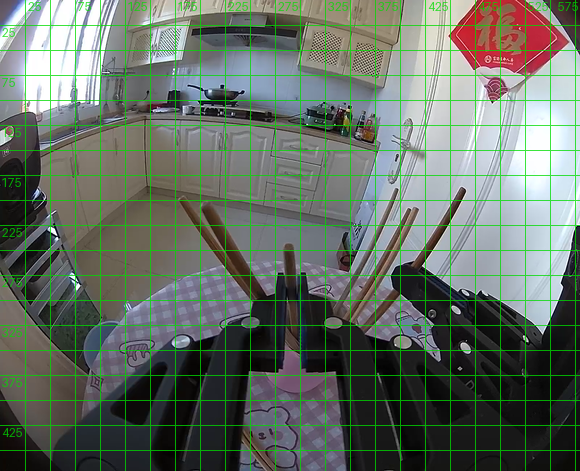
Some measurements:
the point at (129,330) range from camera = 21.9 cm
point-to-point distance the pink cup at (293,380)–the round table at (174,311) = 19.1 cm
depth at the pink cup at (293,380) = 18.7 cm
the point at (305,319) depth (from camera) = 8.1 cm
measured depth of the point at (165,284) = 108.6 cm
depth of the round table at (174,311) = 26.9 cm
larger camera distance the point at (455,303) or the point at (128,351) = the point at (128,351)
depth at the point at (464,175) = 42.1 cm
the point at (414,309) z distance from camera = 34.7 cm
